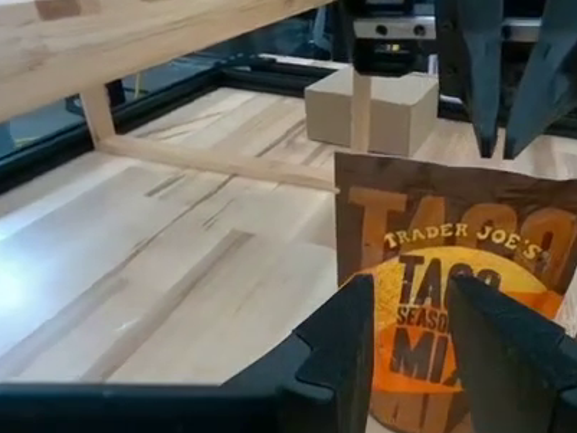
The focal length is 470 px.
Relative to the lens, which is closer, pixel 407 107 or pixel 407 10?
pixel 407 10

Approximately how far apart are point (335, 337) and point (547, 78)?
0.155m

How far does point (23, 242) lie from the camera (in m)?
0.348

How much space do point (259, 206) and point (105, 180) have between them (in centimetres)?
14.3

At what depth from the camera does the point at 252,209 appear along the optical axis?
0.370 metres

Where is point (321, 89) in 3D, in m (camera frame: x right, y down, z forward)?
(0.033, -0.121, 0.446)

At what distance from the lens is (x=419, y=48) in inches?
8.41

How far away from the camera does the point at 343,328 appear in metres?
0.074

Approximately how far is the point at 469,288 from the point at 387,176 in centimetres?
6.0

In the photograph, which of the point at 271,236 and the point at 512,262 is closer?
the point at 512,262

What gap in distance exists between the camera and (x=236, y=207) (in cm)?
37.1

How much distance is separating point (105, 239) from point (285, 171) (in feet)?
0.488

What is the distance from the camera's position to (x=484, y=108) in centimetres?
16.7

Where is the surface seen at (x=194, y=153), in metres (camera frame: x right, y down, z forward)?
(-0.084, -0.059, 0.449)

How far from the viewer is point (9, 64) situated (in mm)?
93

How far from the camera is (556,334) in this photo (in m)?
0.066

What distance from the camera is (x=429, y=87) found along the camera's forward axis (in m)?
0.455

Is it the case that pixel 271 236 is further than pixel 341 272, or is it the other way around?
pixel 271 236

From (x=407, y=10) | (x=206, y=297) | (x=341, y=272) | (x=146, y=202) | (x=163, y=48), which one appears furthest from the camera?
(x=146, y=202)

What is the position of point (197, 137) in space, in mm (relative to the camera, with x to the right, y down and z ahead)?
(-91, -81, 498)

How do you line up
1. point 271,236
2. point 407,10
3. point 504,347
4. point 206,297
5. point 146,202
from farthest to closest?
point 146,202 > point 271,236 > point 206,297 > point 407,10 > point 504,347

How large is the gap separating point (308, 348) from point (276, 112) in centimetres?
50.4
